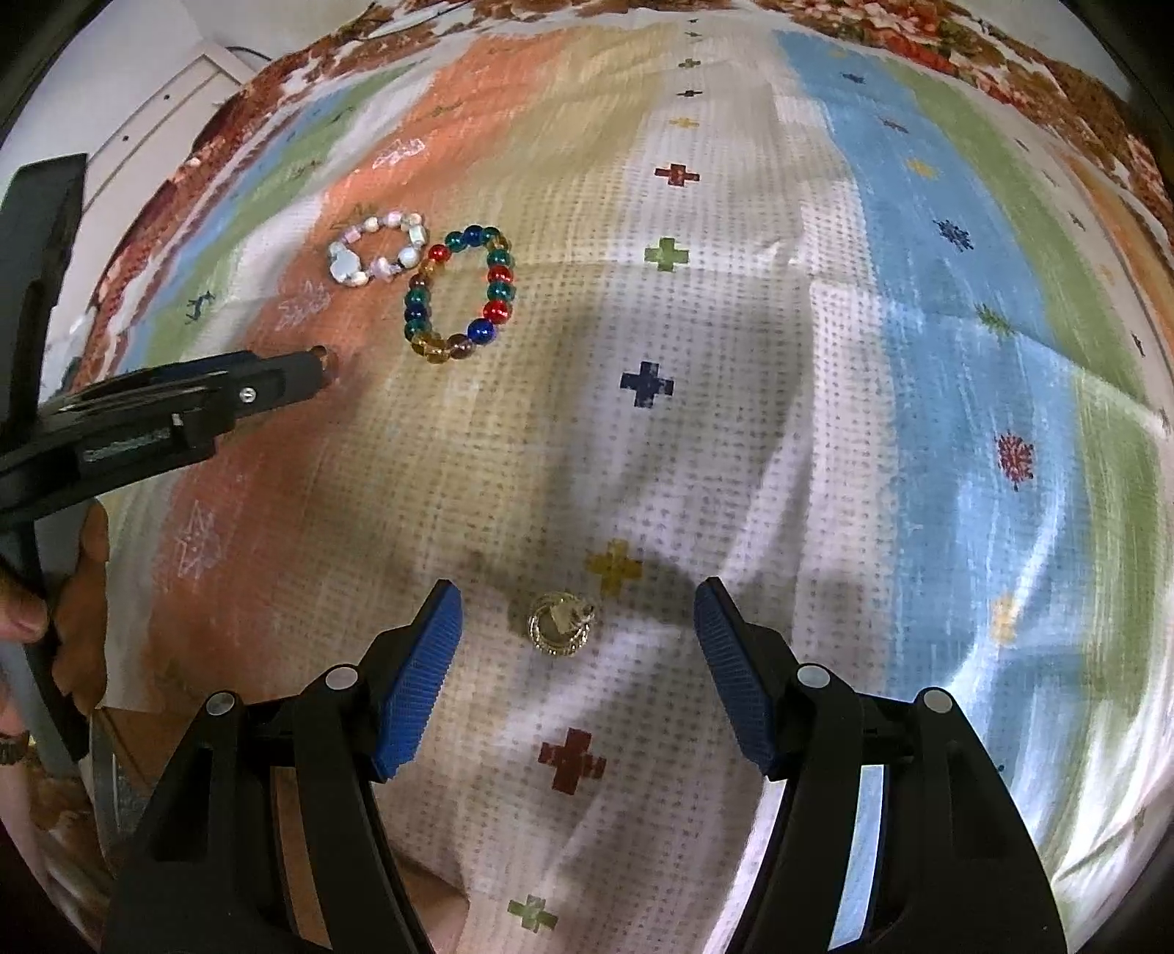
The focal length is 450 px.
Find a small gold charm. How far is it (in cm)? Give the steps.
Pixel: (560, 621)
Endpoints: (530, 609), (587, 637)
Span in pixels = sqrt((587 - 530)^2 + (637 - 609)^2) = 64 px
True span: about 1.8 cm
Distance from the camera = focal length * true span / span in pixels = 450 * 1.8 / 64 = 12.7 cm
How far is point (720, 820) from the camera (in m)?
0.091
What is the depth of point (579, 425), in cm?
13.8
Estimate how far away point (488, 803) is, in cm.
10.6
